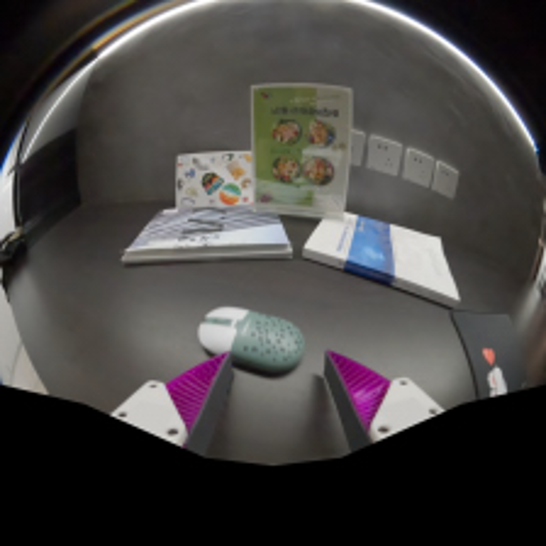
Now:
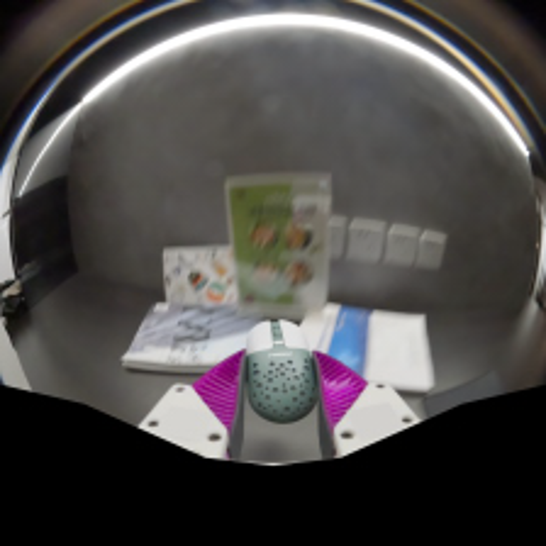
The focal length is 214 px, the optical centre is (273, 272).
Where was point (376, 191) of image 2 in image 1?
[394, 113]
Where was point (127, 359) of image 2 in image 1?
[129, 251]
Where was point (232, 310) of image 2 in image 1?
[247, 210]
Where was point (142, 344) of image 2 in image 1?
[147, 240]
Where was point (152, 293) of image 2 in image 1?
[161, 203]
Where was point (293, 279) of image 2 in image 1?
[314, 177]
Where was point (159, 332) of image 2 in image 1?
[167, 228]
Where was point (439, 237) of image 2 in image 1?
[453, 170]
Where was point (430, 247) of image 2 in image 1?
[445, 175]
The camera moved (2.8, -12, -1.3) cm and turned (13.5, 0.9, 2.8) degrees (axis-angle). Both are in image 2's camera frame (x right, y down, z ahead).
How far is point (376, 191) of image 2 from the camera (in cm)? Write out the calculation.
Same point in image 1: (394, 113)
Lens distortion: too large to triangulate
Depth by eye ~ 43.7 cm
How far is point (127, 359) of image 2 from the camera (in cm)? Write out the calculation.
Same point in image 1: (129, 251)
Lens distortion: too large to triangulate
Depth by eye ~ 31.4 cm
